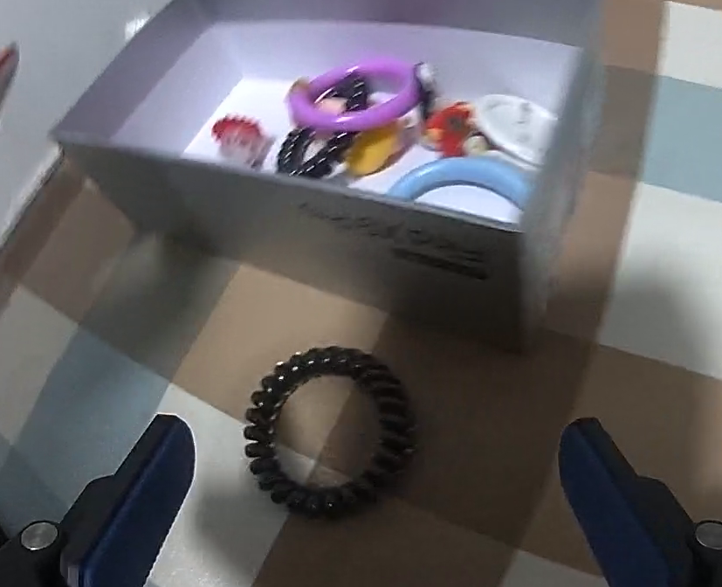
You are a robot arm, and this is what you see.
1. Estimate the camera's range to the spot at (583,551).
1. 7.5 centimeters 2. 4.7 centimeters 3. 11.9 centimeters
3.
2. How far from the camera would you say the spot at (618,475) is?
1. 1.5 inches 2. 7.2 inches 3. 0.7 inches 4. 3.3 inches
4.
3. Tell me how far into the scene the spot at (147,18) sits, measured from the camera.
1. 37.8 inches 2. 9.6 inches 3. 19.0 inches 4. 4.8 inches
1.
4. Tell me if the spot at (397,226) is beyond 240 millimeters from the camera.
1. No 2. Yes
1.
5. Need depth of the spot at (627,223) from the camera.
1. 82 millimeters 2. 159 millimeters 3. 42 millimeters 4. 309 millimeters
2.
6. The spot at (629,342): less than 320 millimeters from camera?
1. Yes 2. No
1.
